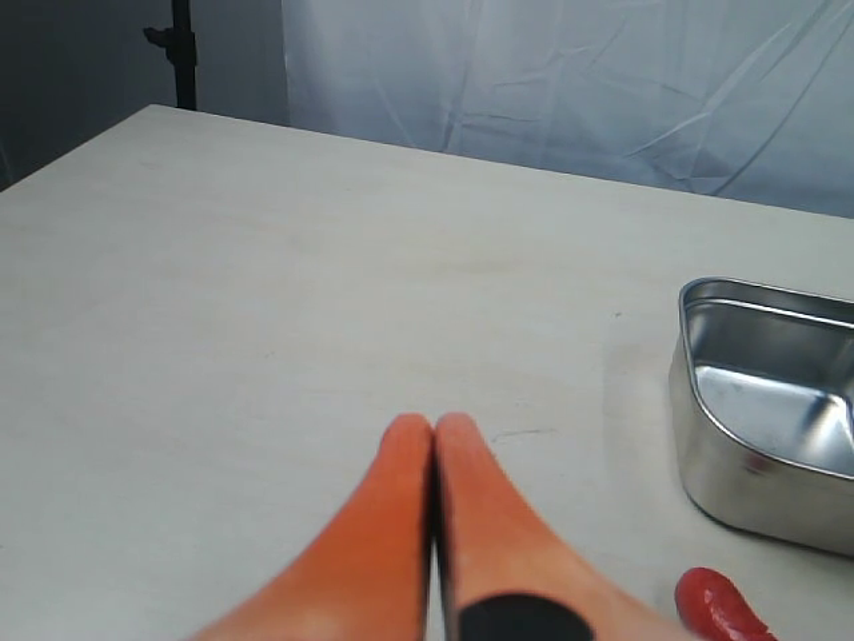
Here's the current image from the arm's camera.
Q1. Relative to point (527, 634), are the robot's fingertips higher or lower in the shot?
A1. higher

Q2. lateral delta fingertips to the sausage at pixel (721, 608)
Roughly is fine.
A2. right: 12 cm

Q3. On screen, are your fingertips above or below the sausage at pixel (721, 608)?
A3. above

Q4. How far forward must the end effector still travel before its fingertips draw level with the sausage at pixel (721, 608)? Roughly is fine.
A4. roughly 10 cm

